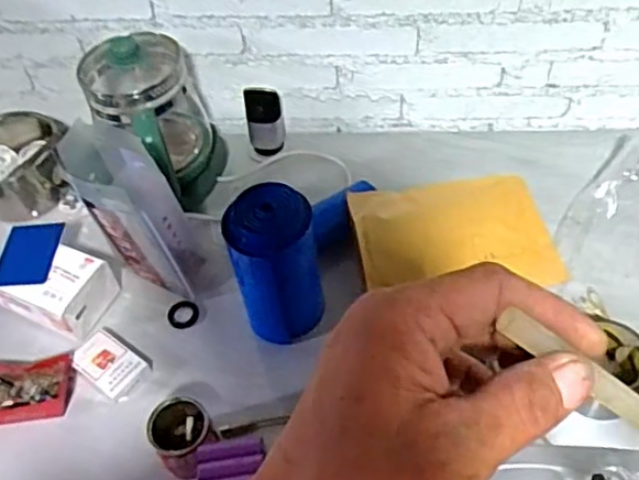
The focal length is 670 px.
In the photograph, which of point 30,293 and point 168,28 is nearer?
point 30,293

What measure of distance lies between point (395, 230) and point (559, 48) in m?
0.343

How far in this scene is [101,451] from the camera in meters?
0.764

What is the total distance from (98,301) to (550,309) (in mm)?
696

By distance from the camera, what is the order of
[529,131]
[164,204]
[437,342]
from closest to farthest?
[437,342] → [164,204] → [529,131]

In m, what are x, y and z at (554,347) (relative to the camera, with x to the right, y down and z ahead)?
(0.088, 0.040, 0.250)

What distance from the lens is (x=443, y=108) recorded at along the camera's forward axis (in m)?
1.004

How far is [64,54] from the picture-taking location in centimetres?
98.2

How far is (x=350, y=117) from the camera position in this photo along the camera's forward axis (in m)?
1.020

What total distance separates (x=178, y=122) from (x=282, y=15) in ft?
0.696

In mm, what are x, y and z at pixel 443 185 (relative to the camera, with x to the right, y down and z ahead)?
(173, -76, 929)

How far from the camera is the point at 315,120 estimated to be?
3.360ft

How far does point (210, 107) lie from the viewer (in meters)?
1.025

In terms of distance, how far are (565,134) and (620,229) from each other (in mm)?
200

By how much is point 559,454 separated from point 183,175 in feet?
2.278

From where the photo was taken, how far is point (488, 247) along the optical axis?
2.783 ft

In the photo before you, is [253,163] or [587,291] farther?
[253,163]

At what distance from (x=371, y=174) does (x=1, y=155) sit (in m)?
0.547

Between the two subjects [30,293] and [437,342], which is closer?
[437,342]

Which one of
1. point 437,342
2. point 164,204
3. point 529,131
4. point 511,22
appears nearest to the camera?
point 437,342

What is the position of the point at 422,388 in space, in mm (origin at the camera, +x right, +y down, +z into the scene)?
(36, 52, 235)

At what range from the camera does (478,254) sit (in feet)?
2.773

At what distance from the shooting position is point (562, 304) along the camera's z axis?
25.4 centimetres
